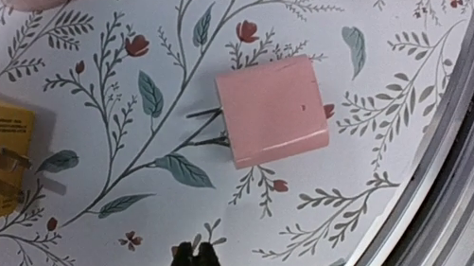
Q: To line up with the gripper, should the pink cube plug travel right or left across the picture?
A: left
Q: To increase the distance from the pink cube plug, which vertical direction in the image should the gripper take?
A: down
